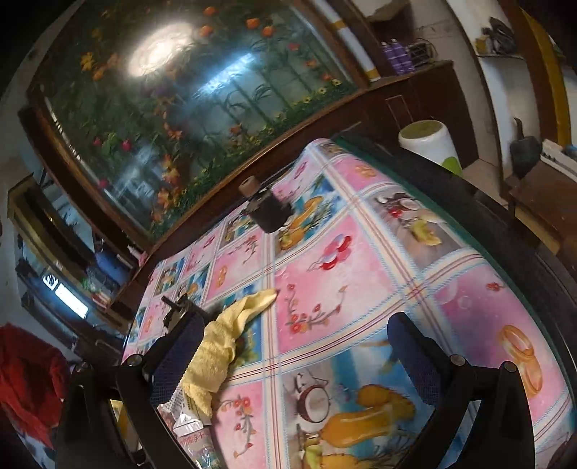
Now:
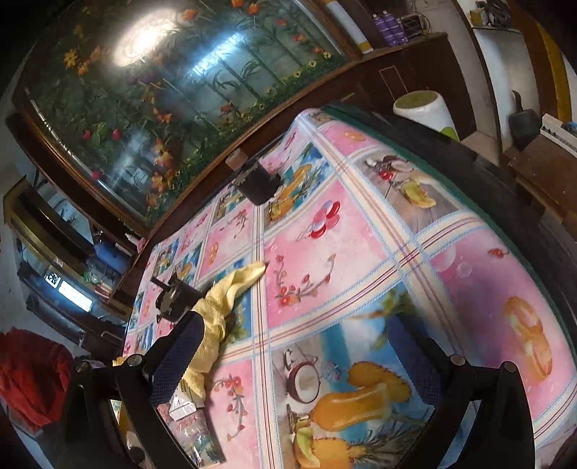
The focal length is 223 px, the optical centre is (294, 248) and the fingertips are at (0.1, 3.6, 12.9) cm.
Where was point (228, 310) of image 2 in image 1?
[238, 334]
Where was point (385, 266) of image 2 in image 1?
[393, 299]
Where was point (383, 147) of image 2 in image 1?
[393, 184]
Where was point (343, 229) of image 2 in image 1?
[354, 263]
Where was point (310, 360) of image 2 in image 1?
[321, 384]
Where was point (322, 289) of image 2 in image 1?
[333, 318]
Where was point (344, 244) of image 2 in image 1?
[355, 277]
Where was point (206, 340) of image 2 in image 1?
[216, 361]
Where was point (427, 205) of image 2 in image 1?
[433, 243]
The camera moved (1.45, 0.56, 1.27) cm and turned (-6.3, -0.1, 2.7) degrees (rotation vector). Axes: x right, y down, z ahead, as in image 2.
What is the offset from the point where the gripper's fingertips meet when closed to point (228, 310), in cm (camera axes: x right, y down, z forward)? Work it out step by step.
In image 1: (238, 334)
Lens distortion: small
Without the rotation = (238, 334) rotated by (6.3, 0.1, -2.7) degrees = (244, 309)
Parallax in x = 244 − 228 = 16 px
Pixels from centre = 244 − 294 = -50 px
Depth = (focal length × move right − pixels from centre × move ahead) / parallax = (223 × 1.45 − (-50) × 1.27) / 16 = (323.35 − (-63.5)) / 16 = 386.85 / 16 = 24.2 cm
Right of the camera ≈ -7.5 cm
Down from the camera ≈ 7.2 cm
From the fingertips = (right, down, depth) − fingertips = (-7.5, 7.2, 24.2) − (0.1, 3.6, 12.9) = (-7.6, 3.6, 11.3) cm
Would the fingertips close on that exact spot? no
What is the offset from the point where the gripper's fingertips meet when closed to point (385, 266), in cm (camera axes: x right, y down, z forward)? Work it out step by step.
In image 1: (393, 299)
Lens distortion: small
Without the rotation = (393, 299) rotated by (6.3, 0.1, -2.7) degrees = (393, 269)
Parallax in x = 393 − 385 = 8 px, too small to triangulate
Depth by eye ≈ 15.0 cm
Right of the camera ≈ 6.6 cm
Down from the camera ≈ 1.3 cm
From the fingertips = (right, down, depth) − fingertips = (6.6, 1.3, 15.0) − (0.1, 3.6, 12.9) = (6.5, -2.3, 2.1) cm
Would the fingertips close on that exact spot? no
